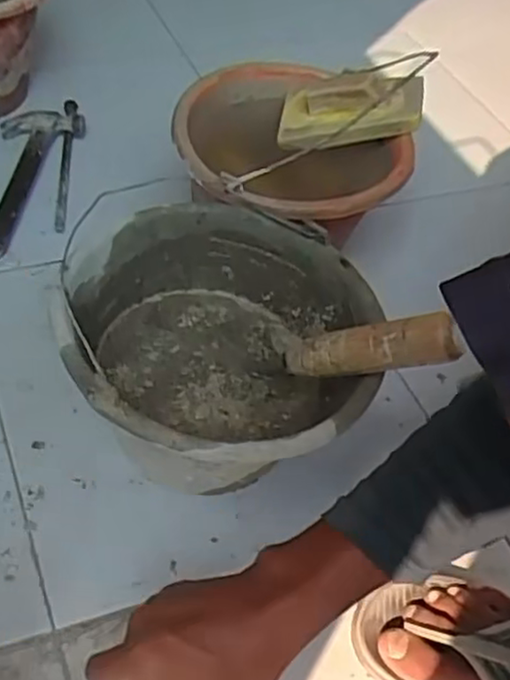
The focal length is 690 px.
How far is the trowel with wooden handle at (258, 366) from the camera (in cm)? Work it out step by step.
Edges: (109, 326), (460, 357)
True size ≈ 28.6 cm
Apparent size = sqrt((460 - 109)^2 + (357 - 326)^2) = 352 px
Depth = focal length * true size / apparent size = 690 * 28.6 / 352 = 56.1 cm
